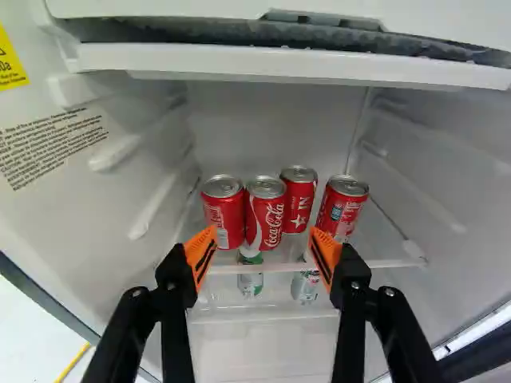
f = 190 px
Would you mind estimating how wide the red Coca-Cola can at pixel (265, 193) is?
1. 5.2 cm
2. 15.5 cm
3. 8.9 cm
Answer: 1
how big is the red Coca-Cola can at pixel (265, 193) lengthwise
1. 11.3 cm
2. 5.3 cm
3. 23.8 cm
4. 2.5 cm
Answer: 1
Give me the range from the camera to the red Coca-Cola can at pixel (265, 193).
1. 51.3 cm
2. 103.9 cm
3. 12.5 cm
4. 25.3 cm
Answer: 4
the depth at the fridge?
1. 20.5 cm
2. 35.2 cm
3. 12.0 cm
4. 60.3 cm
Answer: 1
